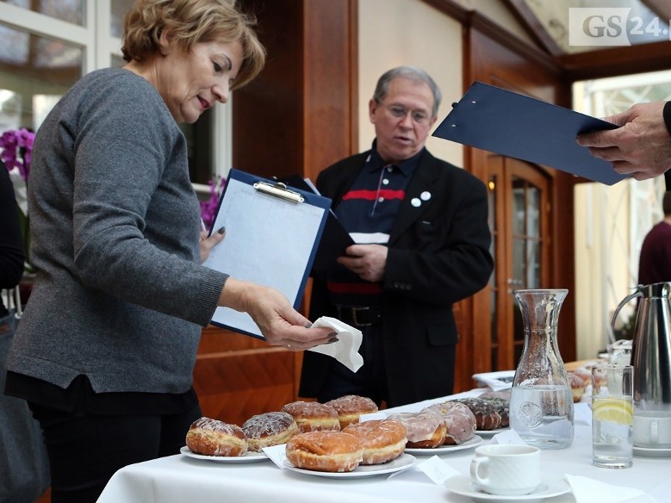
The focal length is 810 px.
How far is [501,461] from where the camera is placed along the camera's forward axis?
35.8 inches

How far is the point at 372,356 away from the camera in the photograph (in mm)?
2256

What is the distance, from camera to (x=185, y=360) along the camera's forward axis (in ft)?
4.55

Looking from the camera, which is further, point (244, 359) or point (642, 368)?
point (244, 359)

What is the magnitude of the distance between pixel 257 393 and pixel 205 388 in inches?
14.8

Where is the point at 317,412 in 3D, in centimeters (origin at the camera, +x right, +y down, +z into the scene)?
(-3, 25, 128)

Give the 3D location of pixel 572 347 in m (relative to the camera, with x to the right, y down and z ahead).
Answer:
(2.20, 0.89, 7.53)

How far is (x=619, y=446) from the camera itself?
1.10 metres

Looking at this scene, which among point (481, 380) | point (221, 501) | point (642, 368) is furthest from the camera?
point (481, 380)

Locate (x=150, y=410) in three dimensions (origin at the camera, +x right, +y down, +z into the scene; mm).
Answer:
(-303, 260, 1329)

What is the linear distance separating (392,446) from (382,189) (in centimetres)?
142

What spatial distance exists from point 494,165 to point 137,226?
5.10 m

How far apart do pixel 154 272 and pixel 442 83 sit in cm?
451

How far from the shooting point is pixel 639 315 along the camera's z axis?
1.50 meters

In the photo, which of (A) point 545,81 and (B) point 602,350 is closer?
(A) point 545,81

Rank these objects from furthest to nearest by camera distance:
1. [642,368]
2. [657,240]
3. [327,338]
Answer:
[657,240]
[642,368]
[327,338]

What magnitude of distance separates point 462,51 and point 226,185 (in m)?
4.37

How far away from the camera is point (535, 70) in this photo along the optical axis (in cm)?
672

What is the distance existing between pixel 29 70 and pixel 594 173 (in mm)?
2360

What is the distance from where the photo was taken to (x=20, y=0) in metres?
3.11

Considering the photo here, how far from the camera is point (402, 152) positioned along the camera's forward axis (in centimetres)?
244

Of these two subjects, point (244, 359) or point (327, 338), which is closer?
point (327, 338)

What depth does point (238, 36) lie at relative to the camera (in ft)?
4.98
